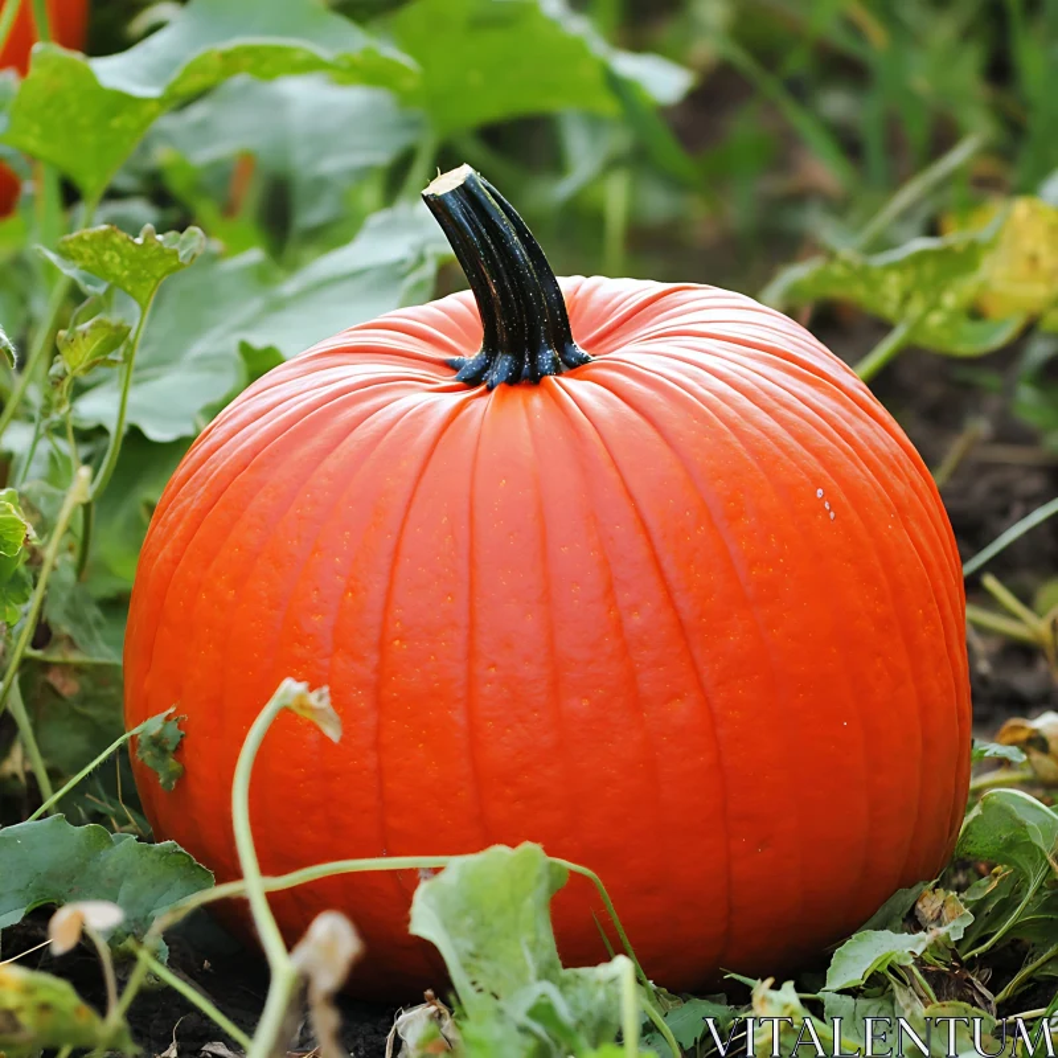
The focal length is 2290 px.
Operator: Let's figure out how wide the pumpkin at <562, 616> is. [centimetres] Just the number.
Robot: 26.8
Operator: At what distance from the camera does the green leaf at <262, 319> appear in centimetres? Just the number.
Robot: 101.8
